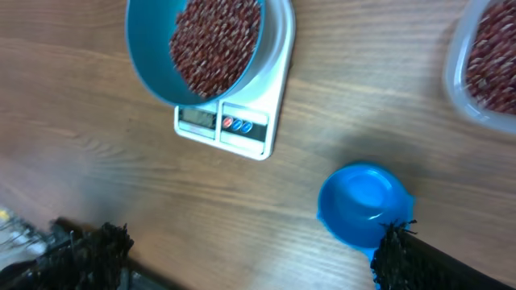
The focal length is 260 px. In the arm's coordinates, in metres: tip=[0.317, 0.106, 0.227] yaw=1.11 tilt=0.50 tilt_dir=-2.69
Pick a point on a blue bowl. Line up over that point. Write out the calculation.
Blue bowl: pixel (366, 200)
Spot straight below the gripper: (335, 149)
Error right in the image ≈ 0.037 m
Error up in the image ≈ -0.055 m
Image right, in the arm's axes = (cos(yaw), sin(yaw)) = (cos(1.11), sin(1.11)) = (0.445, 0.896)
Image up, in the arm's axes = (-sin(yaw), cos(yaw)) = (-0.896, 0.445)
Move = error right × image right + error up × image up = 0.037 × (0.445, 0.896) + (-0.055) × (-0.896, 0.445) = (0.066, 0.009) m
New position = tip + move = (0.317, 0.106) + (0.066, 0.009) = (0.383, 0.115) m
Length of the move = √(0.066² + 0.009²) = 0.067 m
Lined up before moving (within 0.02 m)? 0.067 ≥ 0.02, so no
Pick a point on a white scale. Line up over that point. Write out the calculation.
White scale: pixel (231, 124)
Spot straight below the gripper: (335, 149)
Error right in the image ≈ -0.131 m
Error up in the image ≈ 0.028 m
Image right, in the arm's axes = (cos(yaw), sin(yaw)) = (cos(1.11), sin(1.11)) = (0.445, 0.896)
Image up, in the arm's axes = (-sin(yaw), cos(yaw)) = (-0.896, 0.445)
Move = error right × image right + error up × image up = -0.131 × (0.445, 0.896) + 0.028 × (-0.896, 0.445) = (-0.083, -0.105) m
New position = tip + move = (0.317, 0.106) + (-0.083, -0.105) = (0.234, 0.001) m
Length of the move = √((-0.083)² + (-0.105)²) = 0.134 m
Lined up before moving (within 0.02 m)? 0.134 ≥ 0.02, so no
